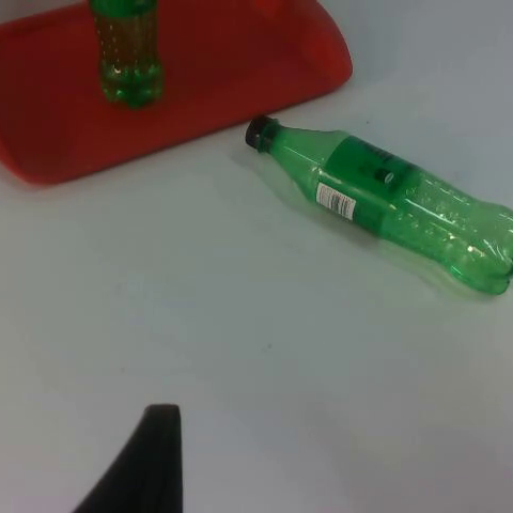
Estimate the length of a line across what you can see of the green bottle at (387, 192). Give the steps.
Physical size ≈ 5.9 cm
Edge pixels: (369, 230), (404, 160)
Size in pixels = √((404 − 369)² + (230 − 160)²) = 78 px
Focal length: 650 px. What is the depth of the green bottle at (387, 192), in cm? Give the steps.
Depth = focal length × physical size ÷ size in pixels = 650 × 5.9 ÷ 78 = 49.2 cm
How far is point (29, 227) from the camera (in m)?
0.539
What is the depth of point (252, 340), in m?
0.468
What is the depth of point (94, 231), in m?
0.536
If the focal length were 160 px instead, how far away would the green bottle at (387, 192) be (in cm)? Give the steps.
Depth = focal length × physical size ÷ size in pixels = 160 × 5.9 ÷ 78 = 12.1 cm
